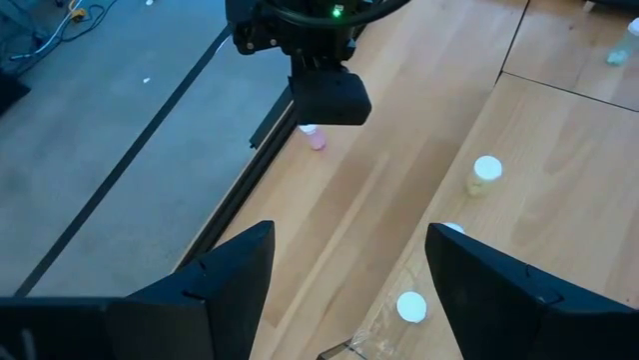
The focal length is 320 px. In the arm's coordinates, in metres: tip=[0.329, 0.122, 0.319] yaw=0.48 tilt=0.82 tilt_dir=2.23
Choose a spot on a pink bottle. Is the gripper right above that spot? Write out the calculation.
Pink bottle: at (316, 135)
Spot straight below the gripper: (380, 309)
Error right in the image ≈ -0.075 m
Error up in the image ≈ 0.235 m
Image right, in the arm's axes = (cos(yaw), sin(yaw)) = (cos(0.48), sin(0.48)) = (0.887, 0.462)
Image up, in the arm's axes = (-sin(yaw), cos(yaw)) = (-0.462, 0.887)
Move = error right · image right + error up · image up = -0.075 · (0.887, 0.462) + 0.235 · (-0.462, 0.887) = (-0.175, 0.174) m
New position = tip + move = (0.329, 0.122) + (-0.175, 0.174) = (0.154, 0.296) m
Length of the move = √((-0.175)² + 0.174²) = 0.247 m
Lined up (within 0.02 m)? 0.247 ≥ 0.02, so no
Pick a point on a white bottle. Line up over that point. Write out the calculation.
White bottle: at (484, 175)
Spot straight below the gripper: (380, 309)
Error right in the image ≈ 0.116 m
Error up in the image ≈ 0.120 m
Image right, in the arm's axes = (cos(yaw), sin(yaw)) = (cos(0.48), sin(0.48)) = (0.887, 0.462)
Image up, in the arm's axes = (-sin(yaw), cos(yaw)) = (-0.462, 0.887)
Move = error right · image right + error up · image up = 0.116 · (0.887, 0.462) + 0.120 · (-0.462, 0.887) = (0.047, 0.160) m
New position = tip + move = (0.329, 0.122) + (0.047, 0.160) = (0.376, 0.282) m
Length of the move = √(0.047² + 0.160²) = 0.167 m
Already lined up (within 0.02 m)? 0.167 ≥ 0.02, so no
